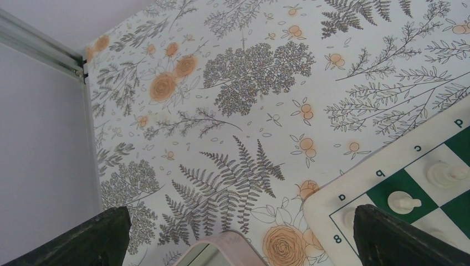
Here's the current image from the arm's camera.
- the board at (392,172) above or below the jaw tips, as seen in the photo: above
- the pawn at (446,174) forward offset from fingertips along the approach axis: 8.7 cm
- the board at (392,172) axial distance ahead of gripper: 9.9 cm
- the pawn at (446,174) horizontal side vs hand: right
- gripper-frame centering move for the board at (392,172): right 13.0 cm; down 4.5 cm
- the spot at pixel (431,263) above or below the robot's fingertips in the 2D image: below
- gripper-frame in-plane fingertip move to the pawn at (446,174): right 16.4 cm; down 3.9 cm
